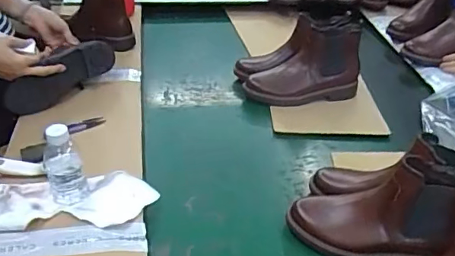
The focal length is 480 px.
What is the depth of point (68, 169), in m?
0.739
